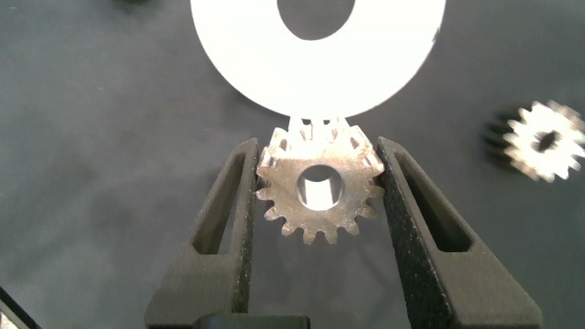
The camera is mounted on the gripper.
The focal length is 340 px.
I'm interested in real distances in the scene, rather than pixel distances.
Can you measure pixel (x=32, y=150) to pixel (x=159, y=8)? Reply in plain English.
It's about 124 mm.
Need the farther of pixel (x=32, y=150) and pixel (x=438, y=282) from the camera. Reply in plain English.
The farther one is pixel (x=32, y=150).
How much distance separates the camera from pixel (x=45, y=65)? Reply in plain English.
It's 205 mm away.
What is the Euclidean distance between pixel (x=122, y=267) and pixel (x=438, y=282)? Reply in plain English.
They're about 222 mm apart.
